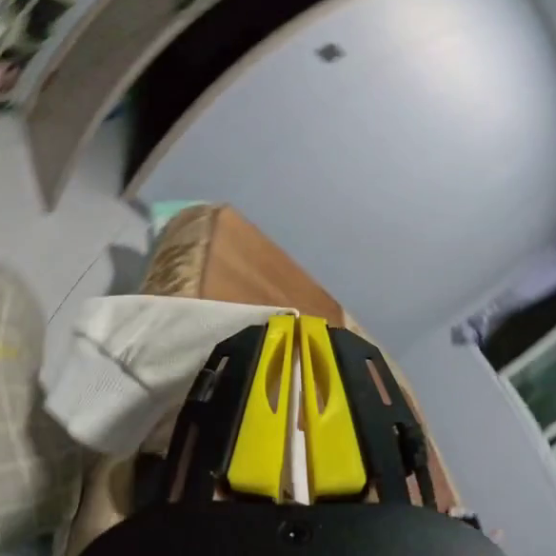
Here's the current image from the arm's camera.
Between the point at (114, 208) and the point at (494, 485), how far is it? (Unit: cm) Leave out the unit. 348.1
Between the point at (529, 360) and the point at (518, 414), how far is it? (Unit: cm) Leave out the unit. 59.7
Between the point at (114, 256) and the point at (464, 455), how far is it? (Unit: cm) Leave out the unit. 295.2
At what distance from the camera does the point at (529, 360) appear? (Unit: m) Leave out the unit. 1.786
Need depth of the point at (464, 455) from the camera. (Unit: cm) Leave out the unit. 157.0
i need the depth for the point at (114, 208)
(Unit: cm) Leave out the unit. 162.0
